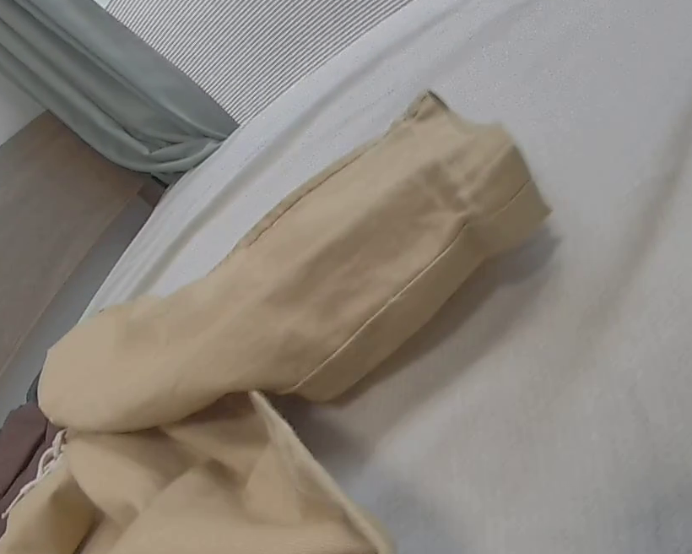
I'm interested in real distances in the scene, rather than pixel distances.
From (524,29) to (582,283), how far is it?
26.7cm

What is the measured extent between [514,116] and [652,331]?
0.156 metres

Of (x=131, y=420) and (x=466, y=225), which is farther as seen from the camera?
(x=131, y=420)

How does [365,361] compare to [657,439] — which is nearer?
[657,439]

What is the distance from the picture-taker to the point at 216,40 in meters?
1.156

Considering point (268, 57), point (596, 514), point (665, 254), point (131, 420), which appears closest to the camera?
point (596, 514)

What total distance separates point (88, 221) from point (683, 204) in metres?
1.319

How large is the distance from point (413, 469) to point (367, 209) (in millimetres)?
79

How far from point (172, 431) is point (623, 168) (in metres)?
0.202

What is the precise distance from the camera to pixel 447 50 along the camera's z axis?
38.4 centimetres

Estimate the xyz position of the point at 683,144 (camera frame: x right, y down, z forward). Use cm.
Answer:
(11.5, -5.0, 12.6)

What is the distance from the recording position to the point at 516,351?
122 mm

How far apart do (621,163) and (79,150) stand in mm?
1421

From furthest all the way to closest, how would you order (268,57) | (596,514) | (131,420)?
(268,57) → (131,420) → (596,514)

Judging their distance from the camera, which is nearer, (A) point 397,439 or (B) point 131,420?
(A) point 397,439

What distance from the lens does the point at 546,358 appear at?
11.3 cm

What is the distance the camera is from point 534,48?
10.33 inches

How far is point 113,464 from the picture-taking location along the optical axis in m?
0.187

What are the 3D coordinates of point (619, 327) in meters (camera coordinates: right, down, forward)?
(0.073, 0.011, 0.103)

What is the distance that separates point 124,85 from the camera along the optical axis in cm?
112.7

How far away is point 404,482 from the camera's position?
4.62 inches

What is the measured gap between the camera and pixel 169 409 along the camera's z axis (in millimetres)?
159

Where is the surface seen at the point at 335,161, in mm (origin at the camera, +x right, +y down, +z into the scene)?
(-9, -91, 347)
